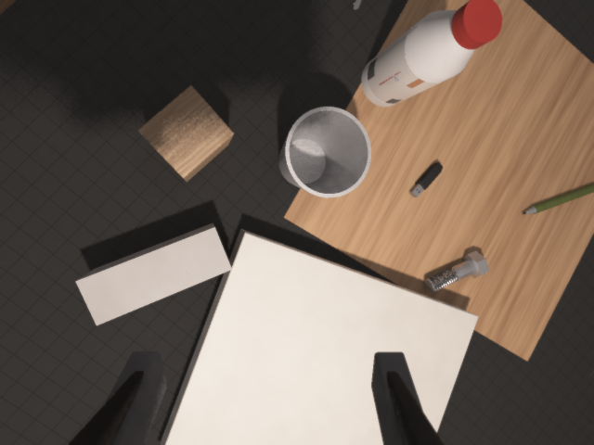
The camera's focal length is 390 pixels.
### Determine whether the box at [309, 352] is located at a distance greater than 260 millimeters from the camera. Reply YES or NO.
YES.

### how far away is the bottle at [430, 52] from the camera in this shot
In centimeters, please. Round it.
Roughly 29 centimeters.

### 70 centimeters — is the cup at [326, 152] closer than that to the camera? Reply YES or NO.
YES.

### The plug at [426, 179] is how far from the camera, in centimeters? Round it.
Roughly 40 centimeters.

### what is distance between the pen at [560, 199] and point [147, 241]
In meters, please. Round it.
Roughly 0.45 meters.

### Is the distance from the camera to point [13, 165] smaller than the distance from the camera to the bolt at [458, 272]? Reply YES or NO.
YES.

